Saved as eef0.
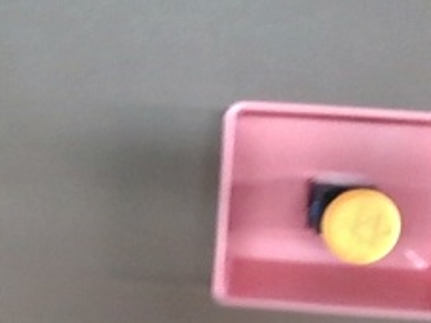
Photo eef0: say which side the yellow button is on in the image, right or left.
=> right
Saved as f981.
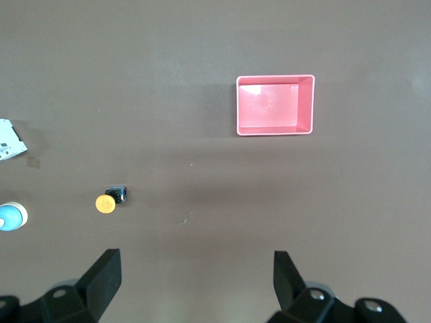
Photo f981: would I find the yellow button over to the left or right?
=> left
